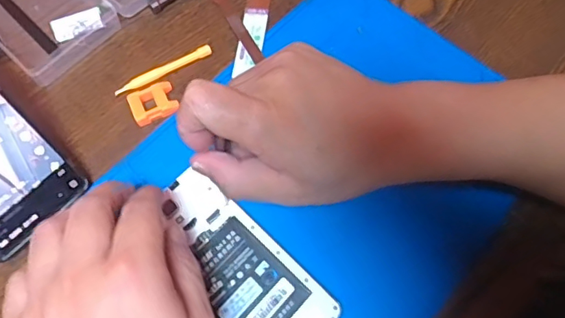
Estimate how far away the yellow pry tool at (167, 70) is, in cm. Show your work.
Edge pixels: (115, 94), (211, 47)
Actual size across the view ≈ 8.6 cm
Size in pixels = √((211 - 115)² + (94 - 47)²) = 107 px
Focal length ≈ 500 px
Depth = focal length × actual size / size in pixels = 500 × 8.6 / 107 = 40.2 cm
